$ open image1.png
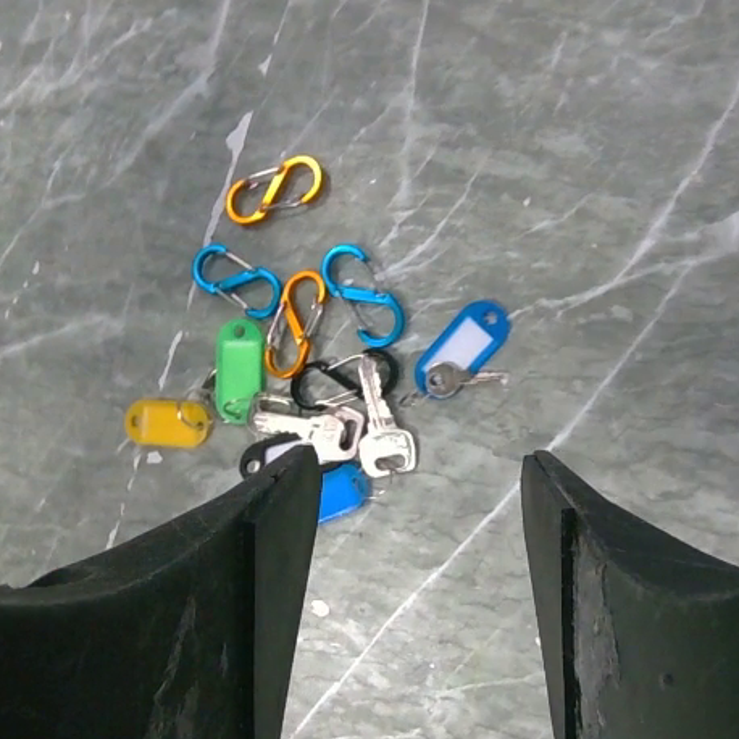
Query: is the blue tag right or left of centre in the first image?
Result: right
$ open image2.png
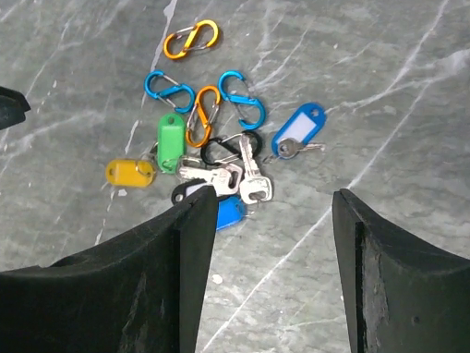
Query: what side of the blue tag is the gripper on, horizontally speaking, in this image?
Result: left
